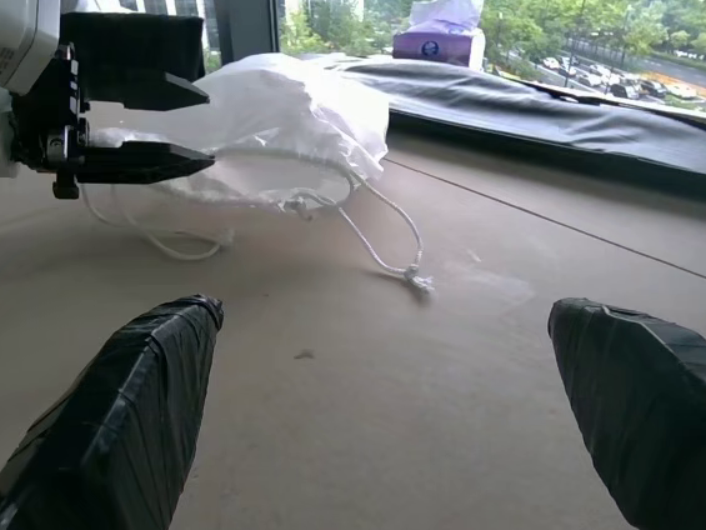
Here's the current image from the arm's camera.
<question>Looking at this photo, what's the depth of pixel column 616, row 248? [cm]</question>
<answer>30.6 cm.</answer>
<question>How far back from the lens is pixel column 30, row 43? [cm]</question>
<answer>19.9 cm.</answer>
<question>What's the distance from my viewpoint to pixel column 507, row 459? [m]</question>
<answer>0.175 m.</answer>
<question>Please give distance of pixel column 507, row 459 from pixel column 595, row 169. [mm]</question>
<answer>319 mm.</answer>
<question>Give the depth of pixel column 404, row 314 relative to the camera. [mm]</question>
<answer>246 mm.</answer>
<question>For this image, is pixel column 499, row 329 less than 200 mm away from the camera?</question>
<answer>No.</answer>
